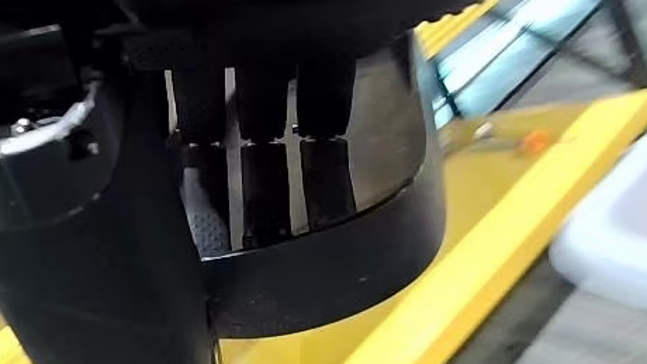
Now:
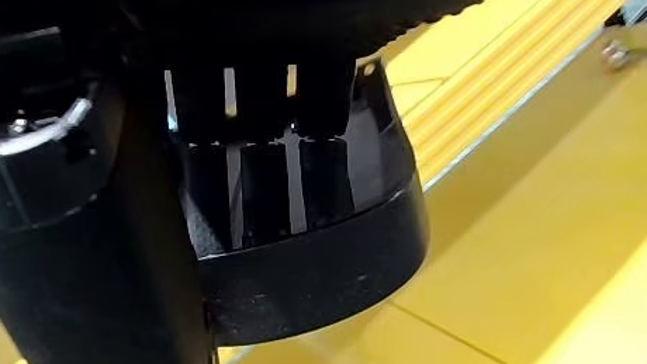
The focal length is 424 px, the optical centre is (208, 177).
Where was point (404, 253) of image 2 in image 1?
on the gripper
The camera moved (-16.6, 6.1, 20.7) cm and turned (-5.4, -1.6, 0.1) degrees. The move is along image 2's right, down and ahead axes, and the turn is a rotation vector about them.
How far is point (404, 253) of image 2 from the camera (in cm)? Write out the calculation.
In image 1: it moves with the camera, so can't triangulate
Depth ≈ 9.5 cm
